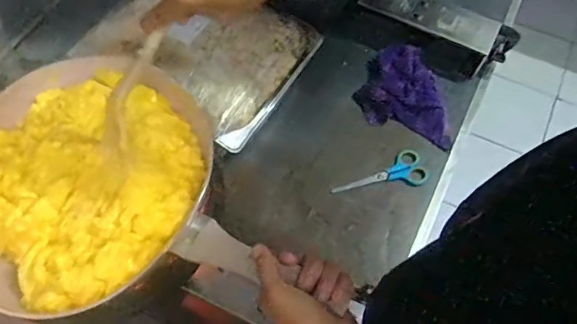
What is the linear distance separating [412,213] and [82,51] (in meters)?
0.57

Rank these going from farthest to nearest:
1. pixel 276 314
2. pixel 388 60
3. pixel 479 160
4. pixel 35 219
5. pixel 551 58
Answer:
pixel 551 58
pixel 479 160
pixel 388 60
pixel 35 219
pixel 276 314

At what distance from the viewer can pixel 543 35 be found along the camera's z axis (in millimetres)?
1919

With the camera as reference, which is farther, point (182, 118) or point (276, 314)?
point (182, 118)

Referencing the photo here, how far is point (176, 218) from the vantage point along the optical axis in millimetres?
553

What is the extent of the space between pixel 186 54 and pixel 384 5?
0.36 meters

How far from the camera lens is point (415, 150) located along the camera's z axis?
2.755ft

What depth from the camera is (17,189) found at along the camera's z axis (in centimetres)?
56.3

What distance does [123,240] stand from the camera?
0.52 meters

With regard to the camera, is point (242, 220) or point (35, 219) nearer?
point (35, 219)

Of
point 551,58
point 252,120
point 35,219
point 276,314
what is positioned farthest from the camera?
point 551,58

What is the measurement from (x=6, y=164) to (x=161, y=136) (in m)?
0.18

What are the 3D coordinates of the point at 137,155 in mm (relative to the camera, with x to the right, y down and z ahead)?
(-164, -7, 557)

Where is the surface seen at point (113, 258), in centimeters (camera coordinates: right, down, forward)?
(-17.7, 9.7, 51.5)

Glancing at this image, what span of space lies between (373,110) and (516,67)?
1.29 meters

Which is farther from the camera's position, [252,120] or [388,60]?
[388,60]

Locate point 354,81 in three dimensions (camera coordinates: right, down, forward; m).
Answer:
(0.112, -0.138, 0.870)

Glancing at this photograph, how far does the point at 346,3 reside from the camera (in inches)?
36.14

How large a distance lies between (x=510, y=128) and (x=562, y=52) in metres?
0.38

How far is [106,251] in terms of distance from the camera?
515mm

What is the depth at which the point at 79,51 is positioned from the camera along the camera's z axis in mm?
800

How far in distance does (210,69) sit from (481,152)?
1211 millimetres

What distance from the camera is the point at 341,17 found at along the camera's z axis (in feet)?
3.09
